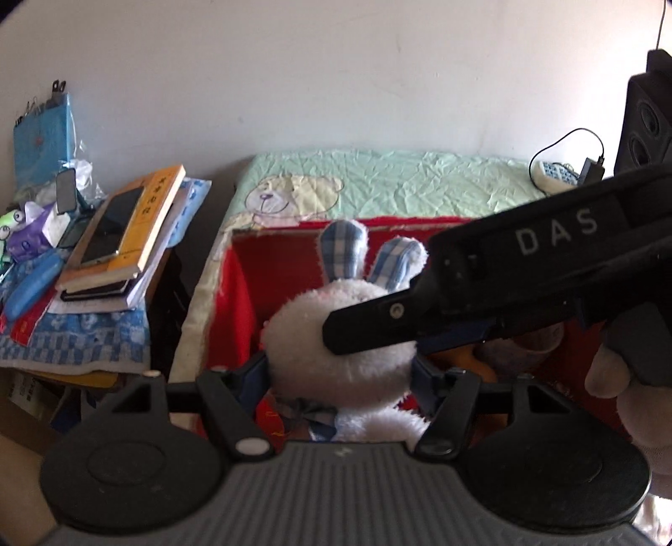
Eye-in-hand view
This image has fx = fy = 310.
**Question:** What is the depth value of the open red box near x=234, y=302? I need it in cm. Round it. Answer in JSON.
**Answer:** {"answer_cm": 20}

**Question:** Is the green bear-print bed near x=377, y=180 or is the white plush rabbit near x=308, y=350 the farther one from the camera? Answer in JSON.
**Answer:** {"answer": "green bear-print bed"}

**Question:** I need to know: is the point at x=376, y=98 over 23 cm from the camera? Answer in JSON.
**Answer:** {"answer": true}

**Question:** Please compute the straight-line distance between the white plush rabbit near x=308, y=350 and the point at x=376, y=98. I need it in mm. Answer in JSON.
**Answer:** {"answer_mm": 548}

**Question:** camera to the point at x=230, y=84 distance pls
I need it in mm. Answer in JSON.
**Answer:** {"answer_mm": 469}

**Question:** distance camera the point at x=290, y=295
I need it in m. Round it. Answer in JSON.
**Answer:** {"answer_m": 0.25}

